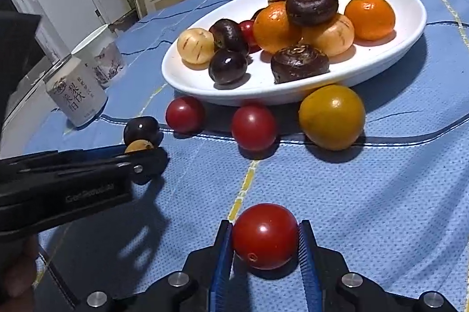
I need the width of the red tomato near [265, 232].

The span of the red tomato near [265, 232] from edge to edge is 2.7cm.

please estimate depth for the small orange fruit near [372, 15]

The small orange fruit near [372, 15] has a depth from the camera of 18.8cm.

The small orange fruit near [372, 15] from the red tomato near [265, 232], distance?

The estimated distance from the red tomato near [265, 232] to the small orange fruit near [372, 15] is 18.7cm.

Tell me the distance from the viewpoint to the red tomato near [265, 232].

In this image, the depth of the red tomato near [265, 232] is roughly 10.8cm.

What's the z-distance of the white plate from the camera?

The camera is separated from the white plate by 15.6cm.

